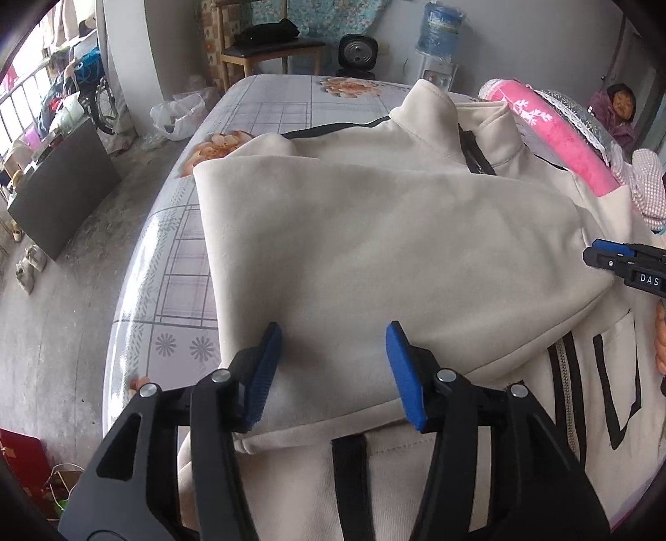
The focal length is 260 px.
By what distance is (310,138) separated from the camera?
21.9 centimetres

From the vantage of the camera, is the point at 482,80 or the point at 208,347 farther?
the point at 482,80

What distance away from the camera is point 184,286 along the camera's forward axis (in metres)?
0.143

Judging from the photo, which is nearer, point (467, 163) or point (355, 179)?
point (355, 179)

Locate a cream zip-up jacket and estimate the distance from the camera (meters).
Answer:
(375, 233), 0.165 meters

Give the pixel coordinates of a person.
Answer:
(620,108)

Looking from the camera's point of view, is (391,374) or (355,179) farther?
(355,179)

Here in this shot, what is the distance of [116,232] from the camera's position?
733mm

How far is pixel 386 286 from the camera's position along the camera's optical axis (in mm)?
145

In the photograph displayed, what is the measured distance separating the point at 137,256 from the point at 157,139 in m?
1.385

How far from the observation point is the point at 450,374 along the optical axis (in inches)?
2.94

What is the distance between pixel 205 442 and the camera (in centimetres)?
4.7

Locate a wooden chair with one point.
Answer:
(267,50)

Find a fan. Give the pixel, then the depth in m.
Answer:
(356, 50), 1.129 m

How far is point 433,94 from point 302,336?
0.246 meters

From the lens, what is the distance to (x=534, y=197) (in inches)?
7.46

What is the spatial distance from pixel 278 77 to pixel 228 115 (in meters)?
0.165

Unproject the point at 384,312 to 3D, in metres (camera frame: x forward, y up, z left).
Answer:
(0.137, -0.026, -0.028)

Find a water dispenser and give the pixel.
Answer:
(437, 42)

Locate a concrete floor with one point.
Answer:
(63, 325)

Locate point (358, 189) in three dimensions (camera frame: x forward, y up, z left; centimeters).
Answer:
(18.1, 5.5, -1.7)

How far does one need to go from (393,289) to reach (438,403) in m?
0.082

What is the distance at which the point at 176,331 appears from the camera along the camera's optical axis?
0.418 ft
